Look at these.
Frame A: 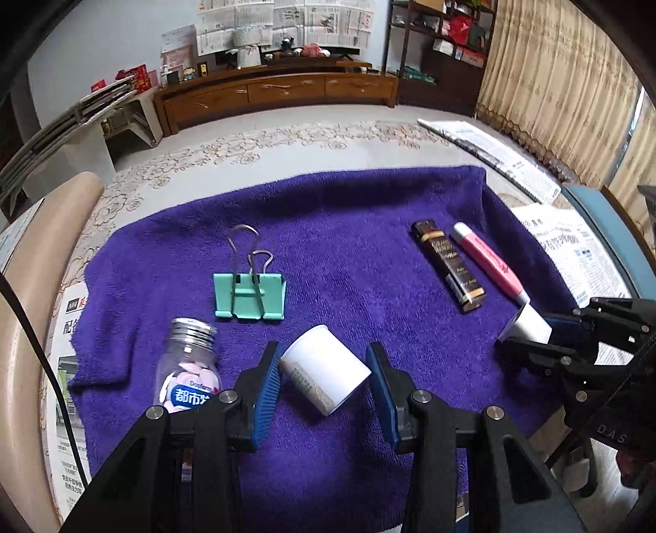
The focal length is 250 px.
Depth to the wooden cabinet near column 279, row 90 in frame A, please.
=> Approx. 1379mm.
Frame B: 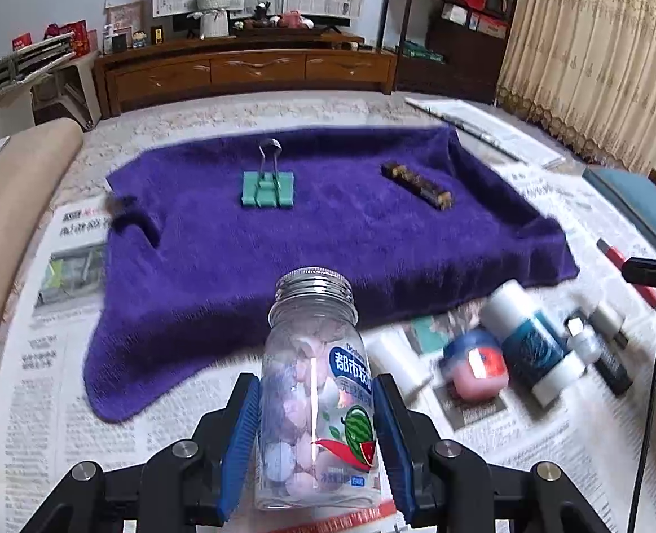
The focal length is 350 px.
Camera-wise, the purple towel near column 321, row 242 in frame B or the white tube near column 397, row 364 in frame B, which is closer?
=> The white tube.
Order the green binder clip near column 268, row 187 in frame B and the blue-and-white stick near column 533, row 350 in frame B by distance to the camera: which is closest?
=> The blue-and-white stick.
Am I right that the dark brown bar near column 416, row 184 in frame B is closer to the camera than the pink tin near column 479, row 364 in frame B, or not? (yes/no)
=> No.
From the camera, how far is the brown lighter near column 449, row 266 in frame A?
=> Approx. 160mm.
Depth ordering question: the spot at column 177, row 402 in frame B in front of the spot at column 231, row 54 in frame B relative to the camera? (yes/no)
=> Yes.
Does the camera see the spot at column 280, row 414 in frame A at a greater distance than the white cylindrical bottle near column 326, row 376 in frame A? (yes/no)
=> Yes.
